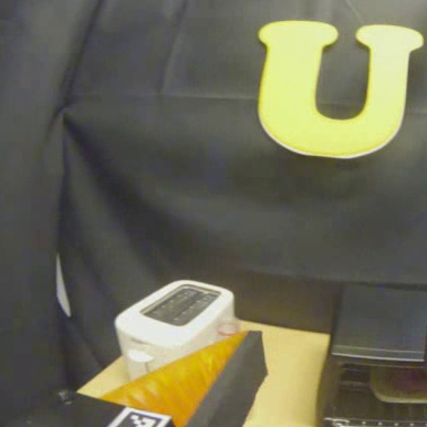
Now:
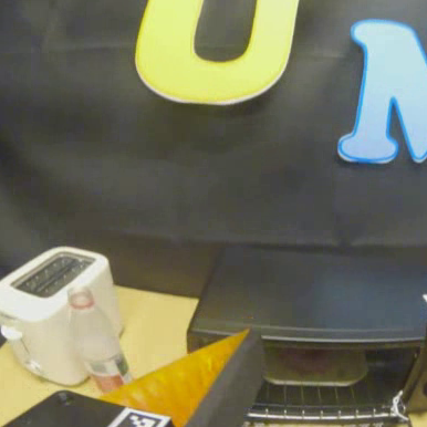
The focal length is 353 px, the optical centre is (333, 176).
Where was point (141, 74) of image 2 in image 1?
[265, 127]
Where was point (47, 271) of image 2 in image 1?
[172, 301]
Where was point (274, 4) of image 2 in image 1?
[386, 65]
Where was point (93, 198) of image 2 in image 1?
[212, 236]
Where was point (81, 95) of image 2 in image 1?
[203, 141]
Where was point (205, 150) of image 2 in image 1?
[326, 198]
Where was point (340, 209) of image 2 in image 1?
out of view
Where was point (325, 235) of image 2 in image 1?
out of view
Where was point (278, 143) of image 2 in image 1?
[393, 192]
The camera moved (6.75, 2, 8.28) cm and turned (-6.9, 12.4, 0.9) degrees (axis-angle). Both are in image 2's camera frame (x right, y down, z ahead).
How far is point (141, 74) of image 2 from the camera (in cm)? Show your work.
Match in image 1: (265, 127)
Lens distortion: too large to triangulate
Estimated depth ≈ 58.2 cm
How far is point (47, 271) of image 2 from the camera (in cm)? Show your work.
Match in image 1: (172, 301)
Lens distortion: too large to triangulate
Estimated depth ≈ 40.8 cm
